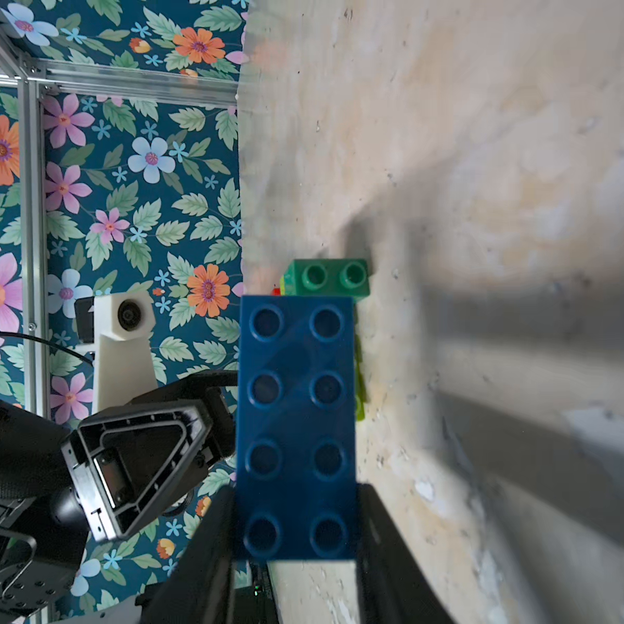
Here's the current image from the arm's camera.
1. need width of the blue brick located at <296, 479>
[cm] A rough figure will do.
3 centimetres.
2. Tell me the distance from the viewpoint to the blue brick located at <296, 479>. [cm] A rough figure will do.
8 centimetres.
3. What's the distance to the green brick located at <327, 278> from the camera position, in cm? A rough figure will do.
14 centimetres.
